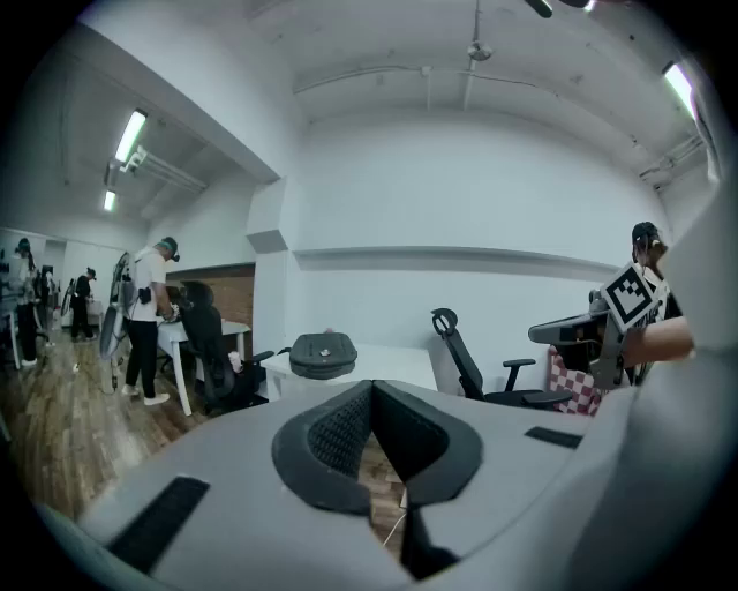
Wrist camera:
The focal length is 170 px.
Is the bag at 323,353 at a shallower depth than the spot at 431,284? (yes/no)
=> Yes.
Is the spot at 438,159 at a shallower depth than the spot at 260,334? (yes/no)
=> Yes.
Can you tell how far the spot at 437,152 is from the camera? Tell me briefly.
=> About 118 cm.
